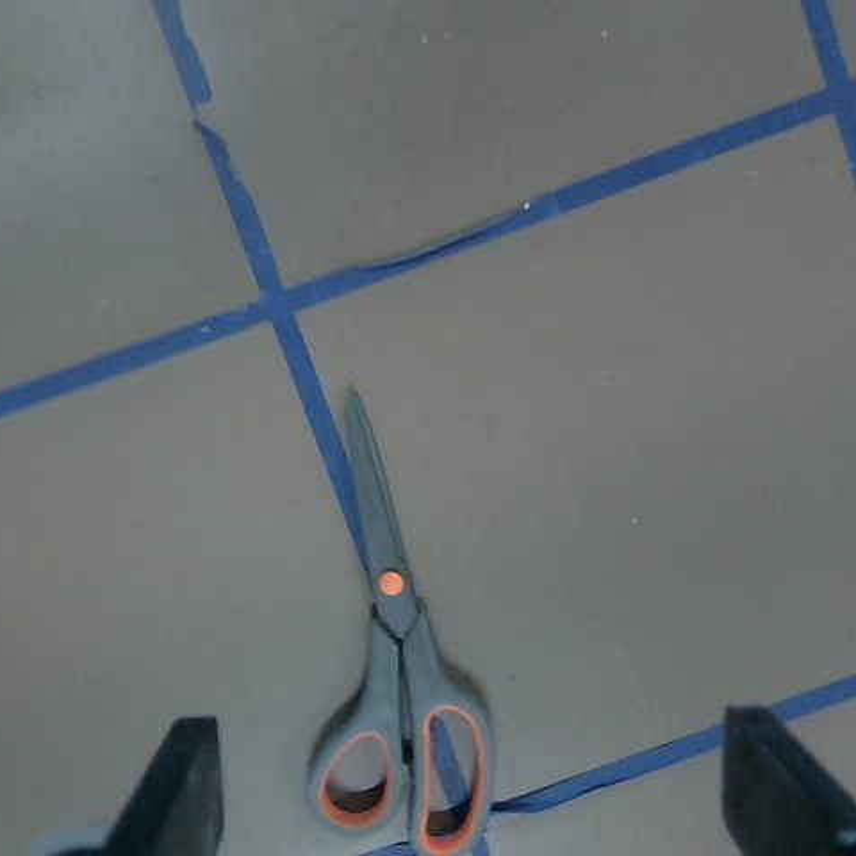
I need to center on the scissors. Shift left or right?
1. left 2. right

1.

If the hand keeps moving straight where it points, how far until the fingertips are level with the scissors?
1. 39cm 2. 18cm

2.

